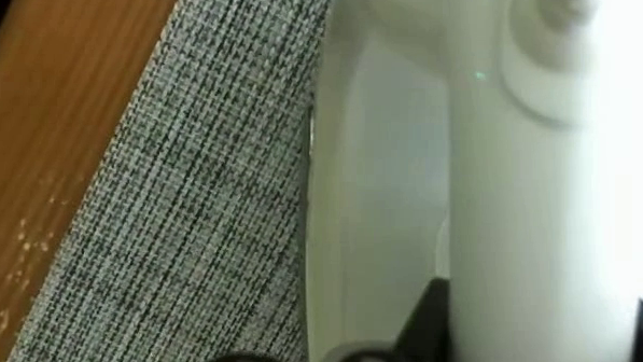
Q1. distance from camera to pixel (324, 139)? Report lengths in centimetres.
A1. 22.9

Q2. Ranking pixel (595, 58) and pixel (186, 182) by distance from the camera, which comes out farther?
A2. pixel (186, 182)

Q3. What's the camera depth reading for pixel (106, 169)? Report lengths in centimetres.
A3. 25.0

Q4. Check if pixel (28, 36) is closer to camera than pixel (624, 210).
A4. no

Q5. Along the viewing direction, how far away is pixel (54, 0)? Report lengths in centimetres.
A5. 24.5

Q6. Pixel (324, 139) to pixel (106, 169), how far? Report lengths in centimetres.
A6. 7.1

